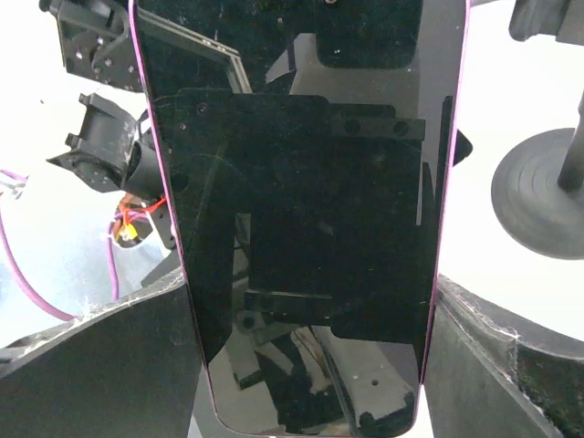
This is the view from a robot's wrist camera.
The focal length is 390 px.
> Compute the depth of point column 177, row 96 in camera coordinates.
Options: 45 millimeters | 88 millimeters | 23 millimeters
88 millimeters
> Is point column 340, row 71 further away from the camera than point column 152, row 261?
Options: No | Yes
No
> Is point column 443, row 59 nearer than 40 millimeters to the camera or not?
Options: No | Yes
No
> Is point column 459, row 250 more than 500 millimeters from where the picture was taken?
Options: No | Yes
No
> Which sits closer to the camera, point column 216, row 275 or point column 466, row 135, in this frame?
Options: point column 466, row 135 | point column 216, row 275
point column 216, row 275
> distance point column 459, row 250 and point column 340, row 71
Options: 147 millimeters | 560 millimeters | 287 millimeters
287 millimeters
